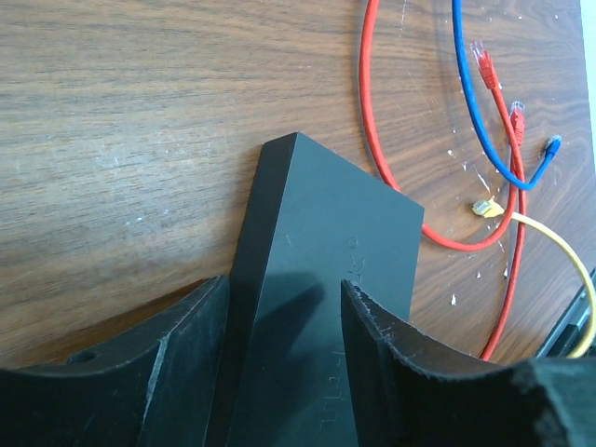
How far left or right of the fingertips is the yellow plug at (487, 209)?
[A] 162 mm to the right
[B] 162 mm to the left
[A] 162 mm to the right
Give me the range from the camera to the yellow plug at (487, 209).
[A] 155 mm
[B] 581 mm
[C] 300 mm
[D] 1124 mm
[C] 300 mm
